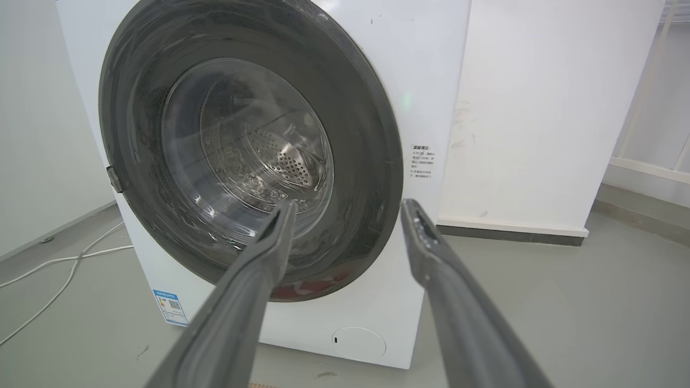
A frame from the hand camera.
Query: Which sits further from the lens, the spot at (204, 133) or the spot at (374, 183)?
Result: The spot at (204, 133).
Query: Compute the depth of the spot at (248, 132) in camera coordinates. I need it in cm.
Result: Around 46.3 centimetres.
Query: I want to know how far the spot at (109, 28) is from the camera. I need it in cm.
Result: Around 37.2 centimetres.
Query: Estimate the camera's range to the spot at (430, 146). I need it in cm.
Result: Around 35.4 centimetres.
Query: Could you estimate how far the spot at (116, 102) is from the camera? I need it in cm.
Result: Around 39.7 centimetres.
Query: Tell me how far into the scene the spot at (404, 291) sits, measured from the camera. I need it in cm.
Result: Around 47.3 centimetres.
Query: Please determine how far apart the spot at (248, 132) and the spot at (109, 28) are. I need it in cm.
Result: Around 24.3 centimetres.
